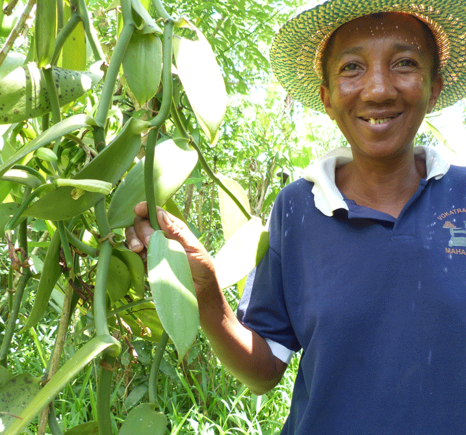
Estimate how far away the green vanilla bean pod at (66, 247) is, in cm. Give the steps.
Edges: (59, 221), (71, 267)
Physical size ≈ 4.1 cm
Size in the image = sqrt((71 - 59)^2 + (267 - 221)^2) = 48 px
Focal length ≈ 480 px
Depth = focal length * physical size / size in the image = 480 * 4.1 / 48 = 41.0 cm
